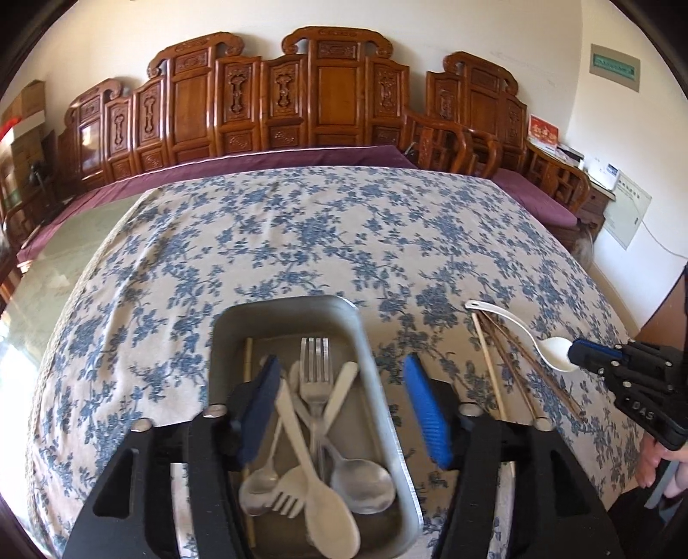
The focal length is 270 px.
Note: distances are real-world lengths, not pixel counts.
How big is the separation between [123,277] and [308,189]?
0.377 meters

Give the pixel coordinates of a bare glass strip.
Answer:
(65, 258)

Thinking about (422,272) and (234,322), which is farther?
(422,272)

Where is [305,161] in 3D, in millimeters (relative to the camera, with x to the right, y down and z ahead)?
(-148, -517, 941)

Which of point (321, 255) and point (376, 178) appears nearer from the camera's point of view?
point (321, 255)

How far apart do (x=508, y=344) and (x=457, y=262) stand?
145 millimetres

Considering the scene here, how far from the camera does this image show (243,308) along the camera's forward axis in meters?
0.216

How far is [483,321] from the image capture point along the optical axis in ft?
0.935

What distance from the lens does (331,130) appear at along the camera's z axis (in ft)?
3.507

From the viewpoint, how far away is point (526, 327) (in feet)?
0.921

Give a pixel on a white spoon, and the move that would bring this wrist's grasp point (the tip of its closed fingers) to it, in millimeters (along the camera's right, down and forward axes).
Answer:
(318, 486), offset (-17, 104, 21)

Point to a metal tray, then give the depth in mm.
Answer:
[366, 344], 197 mm

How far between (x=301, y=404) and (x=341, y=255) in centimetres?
20.6

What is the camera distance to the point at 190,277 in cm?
30.8

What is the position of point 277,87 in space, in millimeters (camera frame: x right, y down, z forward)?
(-304, -937, 915)

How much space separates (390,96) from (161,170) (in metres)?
1.168

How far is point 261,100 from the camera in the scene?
933 millimetres

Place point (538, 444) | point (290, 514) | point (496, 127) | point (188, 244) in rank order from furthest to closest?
point (496, 127)
point (188, 244)
point (290, 514)
point (538, 444)

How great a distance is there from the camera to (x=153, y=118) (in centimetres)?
84.4

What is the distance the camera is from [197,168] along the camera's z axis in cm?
92.8
